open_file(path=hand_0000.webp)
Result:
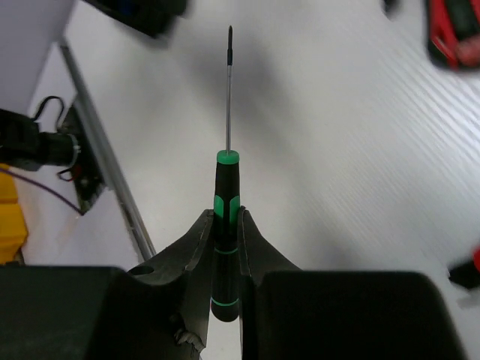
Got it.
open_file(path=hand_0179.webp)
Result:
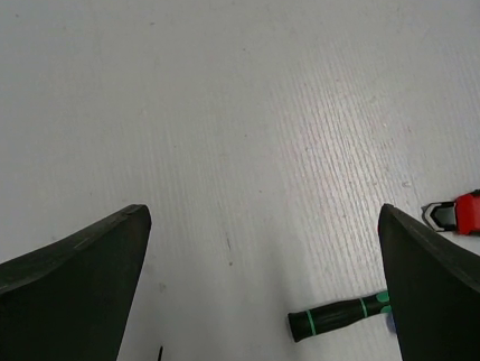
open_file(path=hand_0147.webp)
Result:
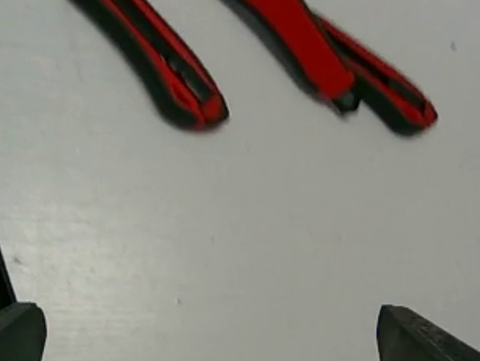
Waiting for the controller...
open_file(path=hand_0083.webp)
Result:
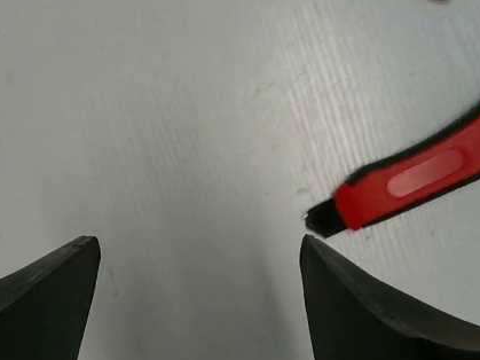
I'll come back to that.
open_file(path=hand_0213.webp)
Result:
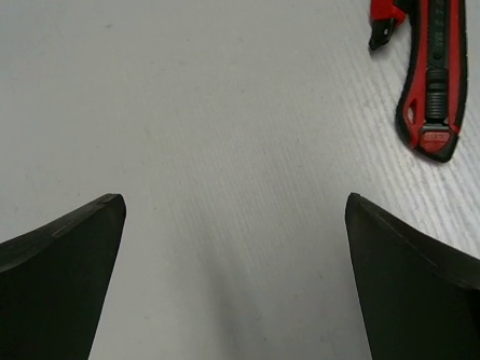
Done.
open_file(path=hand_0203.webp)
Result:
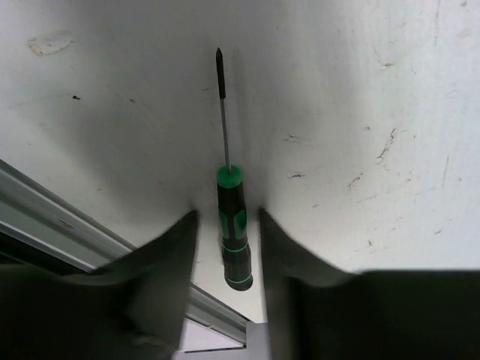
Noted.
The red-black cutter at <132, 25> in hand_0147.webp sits 15.2 in from the camera.
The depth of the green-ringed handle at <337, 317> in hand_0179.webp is 10.8 in.
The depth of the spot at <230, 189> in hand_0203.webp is 4.7 in.
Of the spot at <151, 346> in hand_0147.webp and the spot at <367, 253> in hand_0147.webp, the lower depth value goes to the spot at <151, 346> in hand_0147.webp.
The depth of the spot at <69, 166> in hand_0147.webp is 14.0 in.
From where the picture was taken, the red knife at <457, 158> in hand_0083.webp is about 9.7 in away.
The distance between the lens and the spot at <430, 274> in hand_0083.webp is 10.4 in.
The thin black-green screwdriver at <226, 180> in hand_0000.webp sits 5.1 in from the camera.
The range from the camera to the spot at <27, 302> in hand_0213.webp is 3.5 in.
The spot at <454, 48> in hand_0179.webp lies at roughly 12.0 in from the camera.
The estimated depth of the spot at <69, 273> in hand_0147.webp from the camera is 13.2 in.
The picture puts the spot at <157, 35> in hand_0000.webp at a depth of 15.7 in.
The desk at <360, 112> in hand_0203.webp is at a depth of 3.9 in.
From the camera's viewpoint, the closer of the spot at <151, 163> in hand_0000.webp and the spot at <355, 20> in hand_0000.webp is the spot at <355, 20> in hand_0000.webp.
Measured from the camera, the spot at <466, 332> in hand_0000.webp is 8.0 in away.
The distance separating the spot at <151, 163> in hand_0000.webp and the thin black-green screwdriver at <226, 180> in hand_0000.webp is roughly 13.0 in.
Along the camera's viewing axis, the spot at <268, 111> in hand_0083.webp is 10.7 in out.
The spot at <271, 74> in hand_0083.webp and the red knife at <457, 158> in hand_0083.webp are 4.5 in apart.
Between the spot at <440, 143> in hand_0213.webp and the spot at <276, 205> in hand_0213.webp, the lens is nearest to the spot at <440, 143> in hand_0213.webp.
